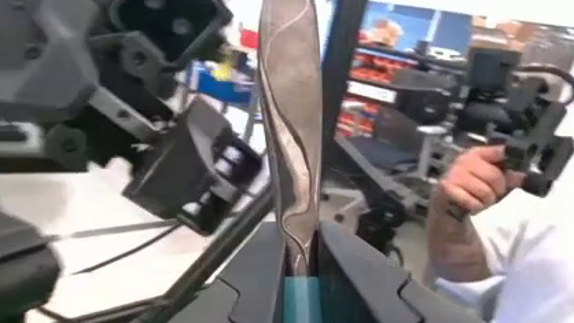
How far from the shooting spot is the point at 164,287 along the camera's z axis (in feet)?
1.927

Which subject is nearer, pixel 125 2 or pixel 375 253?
pixel 375 253

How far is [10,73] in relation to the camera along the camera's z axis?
16.5 centimetres

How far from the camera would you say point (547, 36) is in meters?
4.187

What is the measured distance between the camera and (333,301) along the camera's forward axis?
8.3cm

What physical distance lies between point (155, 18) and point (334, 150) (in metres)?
0.382

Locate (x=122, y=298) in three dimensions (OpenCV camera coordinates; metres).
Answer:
(-0.208, 0.173, 0.545)

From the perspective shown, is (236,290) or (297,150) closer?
(236,290)

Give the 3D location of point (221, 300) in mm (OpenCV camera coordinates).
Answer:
(-10, 21, 66)

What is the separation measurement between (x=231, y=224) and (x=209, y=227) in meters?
0.293

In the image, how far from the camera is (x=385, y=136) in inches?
132.17

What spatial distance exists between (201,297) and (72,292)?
0.557 metres

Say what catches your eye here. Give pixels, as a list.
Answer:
- person [529, 259]

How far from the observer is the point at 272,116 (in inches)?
4.28

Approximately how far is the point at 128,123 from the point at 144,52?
3.8cm

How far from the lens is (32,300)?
370 mm

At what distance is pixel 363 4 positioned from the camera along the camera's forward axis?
522 millimetres

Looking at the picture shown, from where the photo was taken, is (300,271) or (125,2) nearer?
(300,271)
